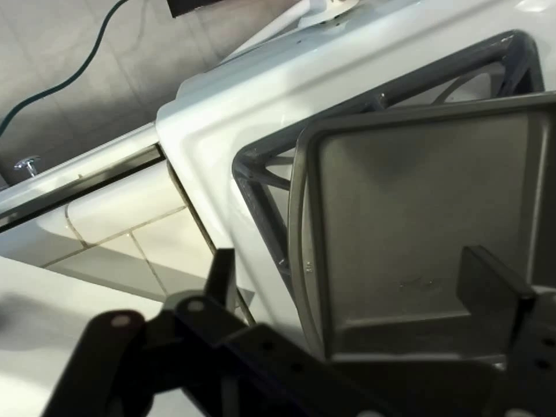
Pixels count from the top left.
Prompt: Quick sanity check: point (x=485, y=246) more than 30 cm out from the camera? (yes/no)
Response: yes

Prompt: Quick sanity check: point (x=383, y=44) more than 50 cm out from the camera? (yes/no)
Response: no

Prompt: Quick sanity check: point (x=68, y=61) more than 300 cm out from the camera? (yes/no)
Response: no

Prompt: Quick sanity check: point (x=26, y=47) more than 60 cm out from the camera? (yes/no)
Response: yes

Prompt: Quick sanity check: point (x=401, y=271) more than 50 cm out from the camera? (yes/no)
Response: no

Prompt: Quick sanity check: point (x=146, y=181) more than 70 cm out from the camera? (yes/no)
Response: no

